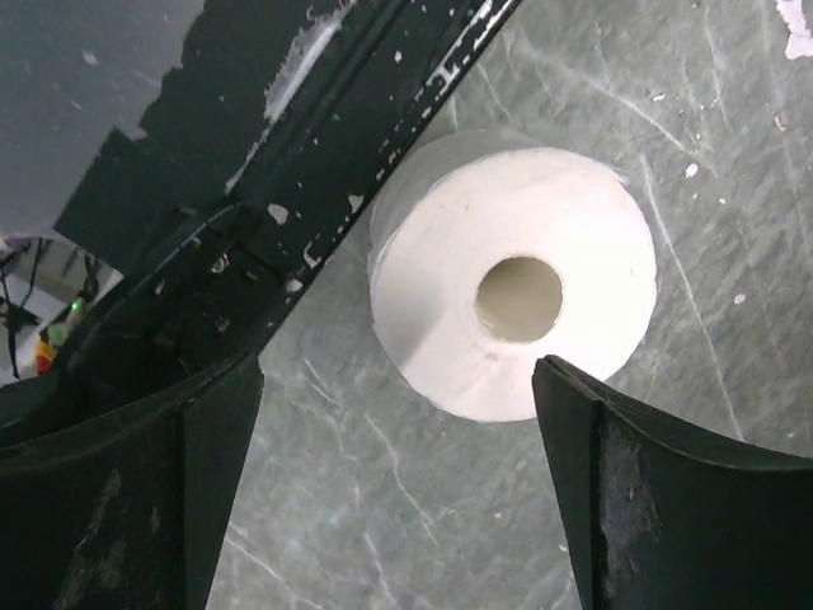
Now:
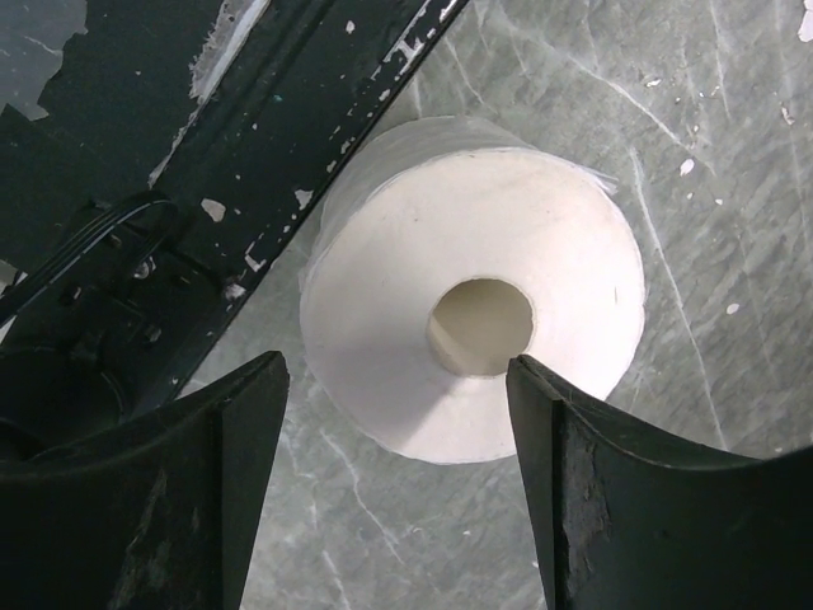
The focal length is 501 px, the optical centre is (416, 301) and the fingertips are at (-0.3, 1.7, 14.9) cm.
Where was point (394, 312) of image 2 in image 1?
[448, 285]
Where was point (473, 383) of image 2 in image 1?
[512, 348]
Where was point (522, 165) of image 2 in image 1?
[552, 162]
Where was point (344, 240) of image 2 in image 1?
[409, 226]
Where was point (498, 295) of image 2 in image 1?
[533, 271]
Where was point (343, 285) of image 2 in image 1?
[407, 264]
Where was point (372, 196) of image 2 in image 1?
[432, 189]
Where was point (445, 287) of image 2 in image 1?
[489, 264]
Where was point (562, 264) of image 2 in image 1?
[586, 243]
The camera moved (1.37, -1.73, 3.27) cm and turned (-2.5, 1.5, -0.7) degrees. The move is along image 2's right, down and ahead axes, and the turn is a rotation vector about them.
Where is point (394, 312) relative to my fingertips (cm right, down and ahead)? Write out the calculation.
Same point in image 1: (448, 285)
Lens distortion: small
Without the rotation = (448, 285) rotated by (2.5, -1.5, 0.7) degrees = (435, 263)
Shift in y = 263 - 312 = -49 px
Pixels from centre = 263 - 301 = -38 px
Depth = (focal length × move down - pixels from centre × move ahead) / shift = (501 × (-1.73) - (-38) × 3.27) / (-49) = (-866.73 - (-124.26)) / (-49) = -742.47 / (-49) = 15.2 cm
Right of the camera = (x - centre x) × depth / focal length = (394 - 416) × 15.2 / 501 = -0.7 cm
Down from the camera = (y - centre y) × depth / focal length = (312 - 301) × 15.2 / 501 = 0.3 cm
From the fingertips = (right, down, depth) - fingertips = (-0.7, 0.3, 15.2) - (-0.3, 1.7, 14.9) = (-0.4, -1.4, 0.3) cm
Between the fingers? maybe
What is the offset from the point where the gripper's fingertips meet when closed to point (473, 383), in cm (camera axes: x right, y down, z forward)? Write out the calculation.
Same point in image 1: (512, 348)
Lens distortion: small
Without the rotation = (512, 348) rotated by (2.5, -1.5, 0.7) degrees = (498, 327)
Shift in y = 327 - 383 = -56 px
Pixels from centre = 327 - 301 = 26 px
Depth = (focal length × move down - pixels from centre × move ahead) / shift = (501 × (-1.73) - 26 × 3.27) / (-56) = (-866.73 - 85.02) / (-56) = -951.75 / (-56) = 17.0 cm
Right of the camera = (x - centre x) × depth / focal length = (473 - 416) × 17.0 / 501 = 1.9 cm
Down from the camera = (y - centre y) × depth / focal length = (383 - 301) × 17.0 / 501 = 2.8 cm
From the fingertips = (right, down, depth) - fingertips = (1.9, 2.8, 17.0) - (-0.3, 1.7, 14.9) = (2.2, 1.1, 2.1) cm
Between the fingers? no
